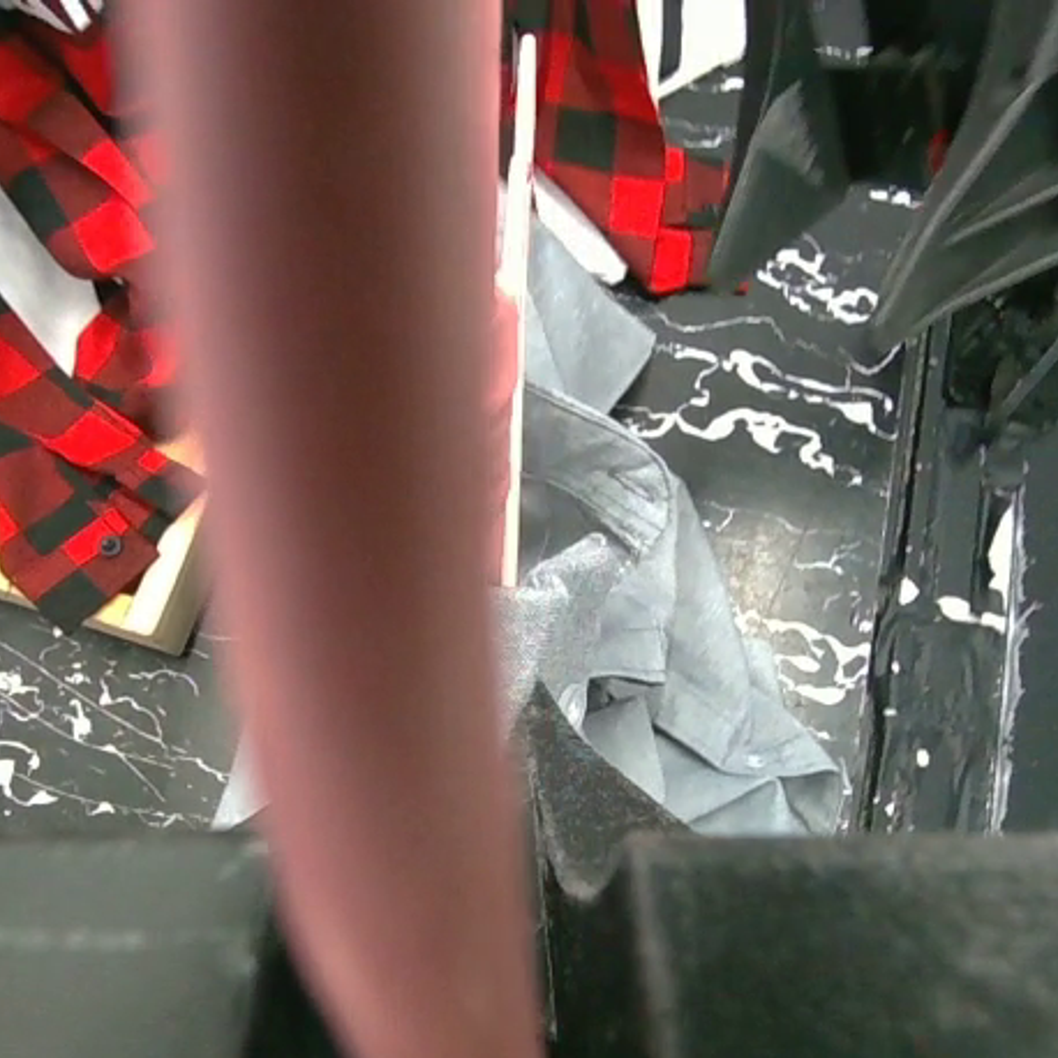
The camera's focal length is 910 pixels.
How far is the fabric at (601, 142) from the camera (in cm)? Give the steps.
Actual span ≈ 7.6 cm
Endpoints: (544, 174), (658, 112)
Span in the image = sqrt((658 - 544)^2 + (174 - 112)^2) = 130 px
Depth = focal length * actual span / span in the image = 910 * 7.6 / 130 = 53.2 cm
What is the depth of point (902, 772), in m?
0.491
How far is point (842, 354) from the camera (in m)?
0.567
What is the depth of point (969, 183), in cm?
26.8
